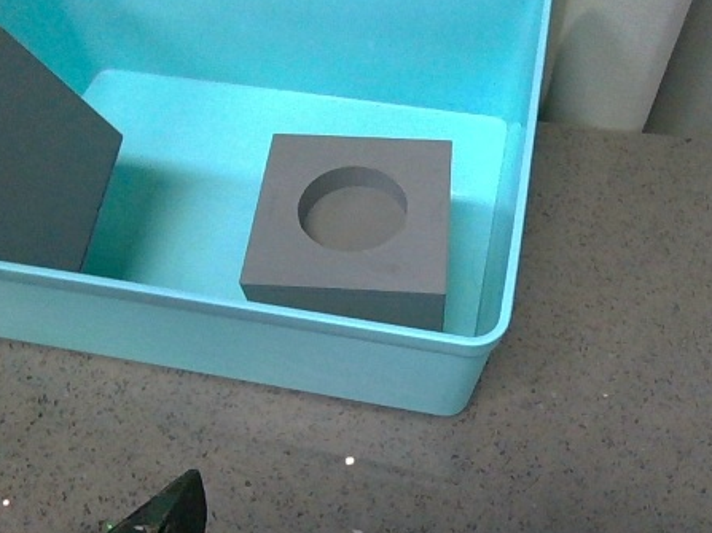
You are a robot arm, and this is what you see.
Question: Hit the blue box at x=206, y=54 from its left side, as seen in the image: would it move toward the picture's middle? Answer in JSON.
Answer: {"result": "yes"}

Question: To turn away from the blue box at x=206, y=54, should the wrist camera pan left or right? Answer in JSON.
Answer: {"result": "right"}

